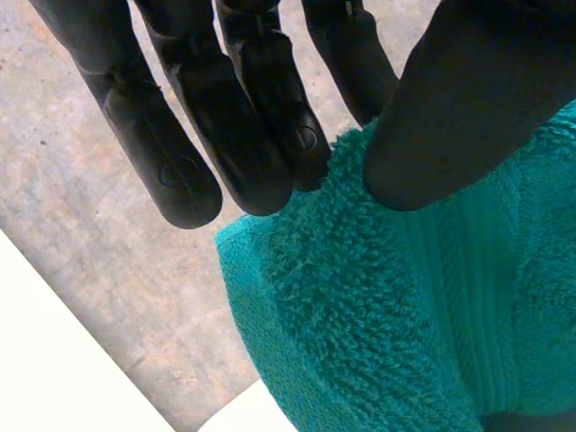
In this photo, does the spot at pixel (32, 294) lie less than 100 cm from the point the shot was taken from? yes
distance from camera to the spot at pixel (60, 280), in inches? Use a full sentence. The spot at pixel (60, 280) lies at roughly 28.0 in from the camera.
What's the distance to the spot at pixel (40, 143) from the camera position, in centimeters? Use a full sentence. Seen from the camera, the spot at pixel (40, 143) lies at a depth of 69.9 cm.
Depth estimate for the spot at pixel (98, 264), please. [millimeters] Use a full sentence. The estimated depth of the spot at pixel (98, 264) from the camera is 712 mm.
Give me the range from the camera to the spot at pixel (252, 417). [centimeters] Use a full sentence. From where the picture was taken, the spot at pixel (252, 417) is about 62.9 cm away.
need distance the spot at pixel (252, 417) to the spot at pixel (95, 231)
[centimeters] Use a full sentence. In the real scene, the spot at pixel (252, 417) and the spot at pixel (95, 231) are separated by 34.5 cm, point to point.
